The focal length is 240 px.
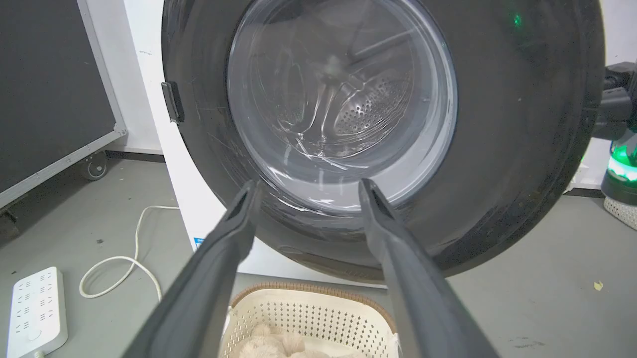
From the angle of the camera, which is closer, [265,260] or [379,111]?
[379,111]

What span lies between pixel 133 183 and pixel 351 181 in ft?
3.229

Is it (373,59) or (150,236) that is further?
(150,236)

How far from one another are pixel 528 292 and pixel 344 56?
756 mm

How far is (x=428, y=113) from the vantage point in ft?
1.200

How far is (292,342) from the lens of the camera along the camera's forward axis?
0.434 meters

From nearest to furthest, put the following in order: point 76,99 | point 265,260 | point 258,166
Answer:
point 258,166 → point 265,260 → point 76,99

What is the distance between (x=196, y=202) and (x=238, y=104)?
235mm

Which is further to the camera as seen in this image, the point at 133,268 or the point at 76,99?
the point at 76,99

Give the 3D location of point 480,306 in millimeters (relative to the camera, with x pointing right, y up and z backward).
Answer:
(410, -327, -578)

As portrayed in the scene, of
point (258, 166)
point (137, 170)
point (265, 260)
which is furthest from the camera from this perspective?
point (137, 170)

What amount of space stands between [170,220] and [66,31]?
0.749 meters

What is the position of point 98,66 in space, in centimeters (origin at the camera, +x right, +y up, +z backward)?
(-84.2, 42.0, -90.6)

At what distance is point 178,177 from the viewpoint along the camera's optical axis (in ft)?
1.533

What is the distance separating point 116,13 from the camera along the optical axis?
0.832 meters

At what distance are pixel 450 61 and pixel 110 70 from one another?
1205 millimetres

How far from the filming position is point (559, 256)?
0.702 metres

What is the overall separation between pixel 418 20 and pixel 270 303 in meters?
0.529

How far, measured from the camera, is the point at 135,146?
43.64 inches

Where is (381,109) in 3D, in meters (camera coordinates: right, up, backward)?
(0.110, 0.106, -0.396)

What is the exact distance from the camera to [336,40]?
349mm

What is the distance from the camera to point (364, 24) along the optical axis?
332 millimetres

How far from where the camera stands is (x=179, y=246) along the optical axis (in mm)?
707
